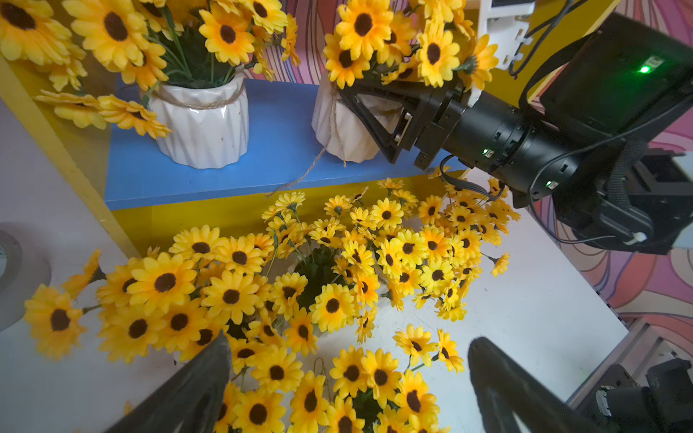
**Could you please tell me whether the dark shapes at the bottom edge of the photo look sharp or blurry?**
They look blurry and out of focus.

**What is the Euclidean distance between point (72, 129) and the free pot at (202, 123)? Use metres.**
0.082 m

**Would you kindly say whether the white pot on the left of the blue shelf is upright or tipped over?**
The white pot on the left is standing upright.

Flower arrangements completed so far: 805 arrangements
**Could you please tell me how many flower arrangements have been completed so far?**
805 arrangements

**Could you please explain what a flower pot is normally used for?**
It is normally used for holding plants or displaying flowers.

